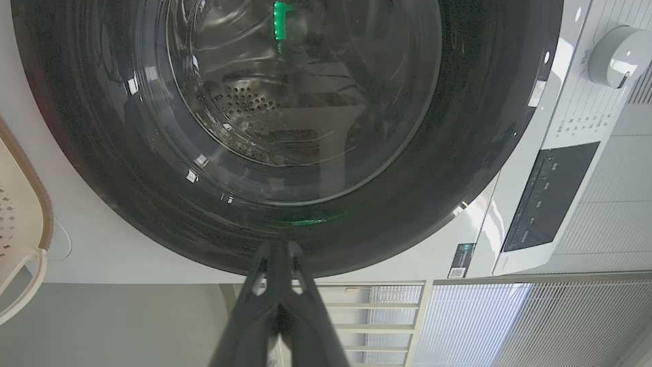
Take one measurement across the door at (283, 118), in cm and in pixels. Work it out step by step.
True span ~ 45.3 cm
Opposite edges: (44, 118), (521, 118)
Apparent span = 521 - 44 = 477 px
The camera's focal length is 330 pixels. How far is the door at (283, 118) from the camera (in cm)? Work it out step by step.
Depth = focal length * true span / apparent span = 330 * 45.3 / 477 = 31.3 cm
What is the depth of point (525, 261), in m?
0.46
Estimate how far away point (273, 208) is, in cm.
39.0
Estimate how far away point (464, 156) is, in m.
0.33
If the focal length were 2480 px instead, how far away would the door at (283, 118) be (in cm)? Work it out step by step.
Depth = focal length * true span / apparent span = 2480 * 45.3 / 477 = 235.5 cm
